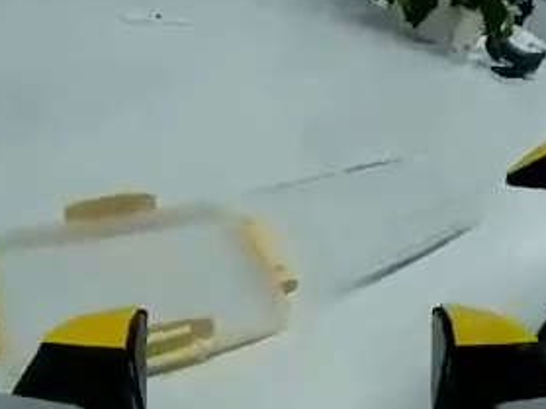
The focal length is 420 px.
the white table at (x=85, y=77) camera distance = 38.4 cm.
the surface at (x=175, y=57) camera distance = 46.0 cm.
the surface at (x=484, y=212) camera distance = 39.3 cm.
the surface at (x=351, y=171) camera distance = 38.5 cm.
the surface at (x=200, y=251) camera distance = 27.4 cm.
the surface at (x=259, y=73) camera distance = 48.6 cm.
